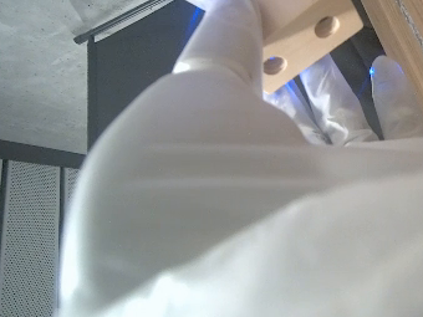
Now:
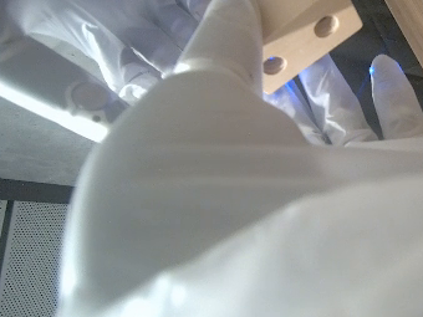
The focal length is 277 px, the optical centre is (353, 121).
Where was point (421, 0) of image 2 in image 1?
out of view
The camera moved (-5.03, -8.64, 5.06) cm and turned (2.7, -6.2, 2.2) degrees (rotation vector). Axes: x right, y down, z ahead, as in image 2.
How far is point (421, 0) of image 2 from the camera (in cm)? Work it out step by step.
Same point in image 1: out of view, so can't triangulate
Estimated depth ≈ 37.7 cm
